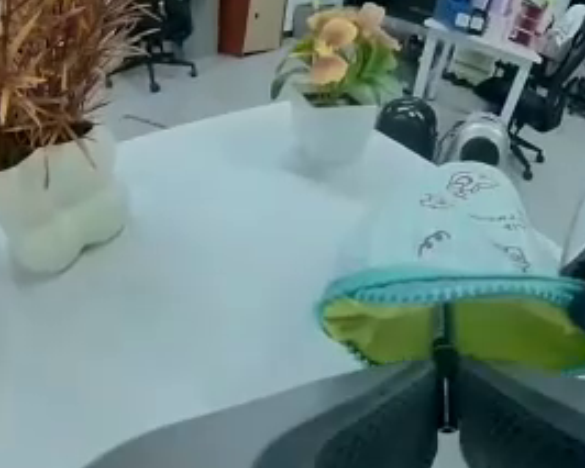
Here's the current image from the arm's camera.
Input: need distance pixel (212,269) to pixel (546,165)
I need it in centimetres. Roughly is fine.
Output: 231 cm.
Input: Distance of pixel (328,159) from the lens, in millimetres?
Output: 316 mm.
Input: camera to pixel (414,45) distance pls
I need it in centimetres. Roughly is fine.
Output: 221 cm.
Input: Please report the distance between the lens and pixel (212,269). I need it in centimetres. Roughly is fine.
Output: 24 cm.
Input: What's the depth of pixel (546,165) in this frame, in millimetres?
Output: 1727 mm.
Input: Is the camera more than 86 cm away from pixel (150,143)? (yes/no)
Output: No.
